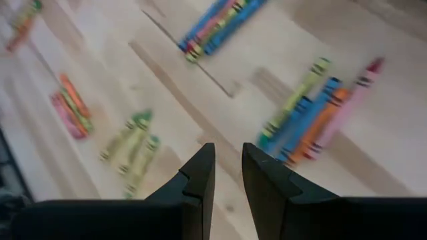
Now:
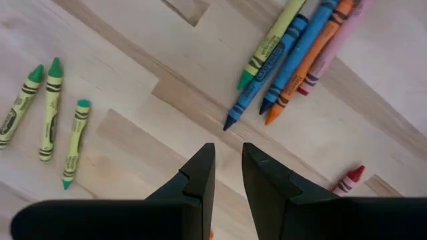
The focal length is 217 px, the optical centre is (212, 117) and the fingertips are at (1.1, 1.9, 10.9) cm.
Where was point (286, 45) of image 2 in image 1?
[294, 118]
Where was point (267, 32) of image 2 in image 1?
[280, 106]
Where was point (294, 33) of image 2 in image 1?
[300, 110]
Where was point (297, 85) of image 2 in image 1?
[301, 149]
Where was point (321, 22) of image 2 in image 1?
[321, 104]
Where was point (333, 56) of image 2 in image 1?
[335, 130]
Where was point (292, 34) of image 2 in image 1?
[298, 110]
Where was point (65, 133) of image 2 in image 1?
[139, 158]
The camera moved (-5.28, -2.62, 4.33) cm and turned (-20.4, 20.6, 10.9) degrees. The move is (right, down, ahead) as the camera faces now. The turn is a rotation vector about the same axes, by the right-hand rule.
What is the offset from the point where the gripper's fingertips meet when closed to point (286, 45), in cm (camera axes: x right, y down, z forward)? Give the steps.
Match in image 1: (294, 118)
Lens distortion: small
Without the rotation = (294, 118) rotated by (20.4, -20.6, -10.9) degrees = (206, 31)
Parallax in x = 206 - 286 = -80 px
Pixels from centre = 206 - 212 = -6 px
Depth = (focal length * move right - pixels from centre * move ahead) / parallax = (217 * (-5.28) - (-6) * 4.33) / (-80) = (-1145.76 - (-25.98)) / (-80) = -1119.78 / (-80) = 14.0 cm
Right of the camera = (x - centre x) * depth / focal length = (286 - 212) * 14.0 / 217 = 4.8 cm
Down from the camera = (y - centre y) * depth / focal length = (45 - 117) * 14.0 / 217 = -4.6 cm
From the fingertips = (right, down, depth) - fingertips = (4.8, -4.6, 14.0) - (1.1, 1.9, 10.9) = (3.7, -6.5, 3.1) cm
If I closed now, would that point be between the fingertips? no
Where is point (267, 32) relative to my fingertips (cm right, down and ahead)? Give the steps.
Match in image 1: (280, 106)
Lens distortion: small
Without the rotation = (280, 106) rotated by (20.4, -20.6, -10.9) degrees = (191, 19)
Parallax in x = 191 - 267 = -76 px
Pixels from centre = 191 - 212 = -21 px
Depth = (focal length * move right - pixels from centre * move ahead) / parallax = (217 * (-5.28) - (-21) * 4.33) / (-76) = (-1145.76 - (-90.93)) / (-76) = -1054.83 / (-76) = 13.9 cm
Right of the camera = (x - centre x) * depth / focal length = (267 - 212) * 13.9 / 217 = 3.5 cm
Down from the camera = (y - centre y) * depth / focal length = (32 - 117) * 13.9 / 217 = -5.4 cm
From the fingertips = (right, down, depth) - fingertips = (3.5, -5.4, 13.9) - (1.1, 1.9, 10.9) = (2.4, -7.3, 3.0) cm
If I closed now, would that point be between the fingertips? no
